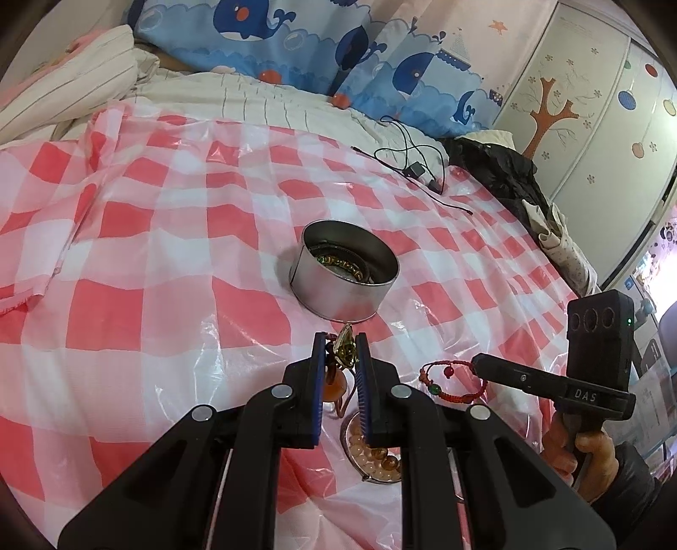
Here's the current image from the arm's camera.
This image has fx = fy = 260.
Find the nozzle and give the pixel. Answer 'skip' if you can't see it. skip
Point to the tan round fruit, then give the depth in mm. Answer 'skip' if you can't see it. skip
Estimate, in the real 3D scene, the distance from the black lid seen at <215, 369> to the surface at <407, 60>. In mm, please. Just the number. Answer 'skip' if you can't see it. skip
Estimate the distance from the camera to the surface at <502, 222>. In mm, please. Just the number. 624
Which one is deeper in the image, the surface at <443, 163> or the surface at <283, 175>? surface at <443, 163>
